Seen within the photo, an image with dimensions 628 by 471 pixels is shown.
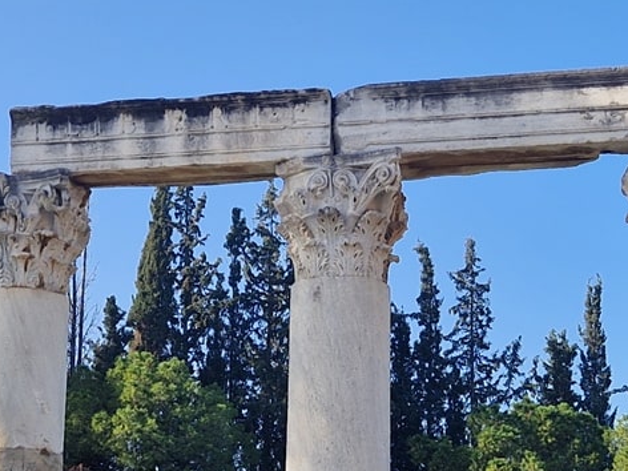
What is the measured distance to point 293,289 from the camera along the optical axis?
47.2 ft

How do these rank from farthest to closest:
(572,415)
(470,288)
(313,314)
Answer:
(470,288)
(572,415)
(313,314)

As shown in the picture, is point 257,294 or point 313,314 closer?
point 313,314

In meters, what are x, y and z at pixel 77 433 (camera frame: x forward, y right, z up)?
(35.06, -5.77, -4.83)

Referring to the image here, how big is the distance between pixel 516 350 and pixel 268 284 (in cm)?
941

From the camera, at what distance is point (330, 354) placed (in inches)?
545

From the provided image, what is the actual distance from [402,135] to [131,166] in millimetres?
2912

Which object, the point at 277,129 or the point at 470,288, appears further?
the point at 470,288

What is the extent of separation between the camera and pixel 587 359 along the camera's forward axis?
48065 mm

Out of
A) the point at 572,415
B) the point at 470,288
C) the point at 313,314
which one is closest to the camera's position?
the point at 313,314

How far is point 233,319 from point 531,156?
27625mm

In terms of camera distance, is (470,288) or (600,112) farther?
(470,288)

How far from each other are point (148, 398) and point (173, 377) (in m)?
0.93

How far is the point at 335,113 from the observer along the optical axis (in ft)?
48.6

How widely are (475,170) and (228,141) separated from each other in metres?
2.59

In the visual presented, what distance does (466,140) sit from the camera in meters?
14.4

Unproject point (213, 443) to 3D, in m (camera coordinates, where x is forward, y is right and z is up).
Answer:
(35.96, -2.52, -5.22)

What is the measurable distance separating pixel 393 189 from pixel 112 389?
2371 cm

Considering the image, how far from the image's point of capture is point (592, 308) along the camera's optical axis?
48936mm

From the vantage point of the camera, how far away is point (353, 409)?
13684 mm

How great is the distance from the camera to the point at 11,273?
15.2 metres

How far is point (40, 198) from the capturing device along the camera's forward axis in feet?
50.2

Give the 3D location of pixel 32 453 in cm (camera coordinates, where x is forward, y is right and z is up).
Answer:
(1475, -289, -224)
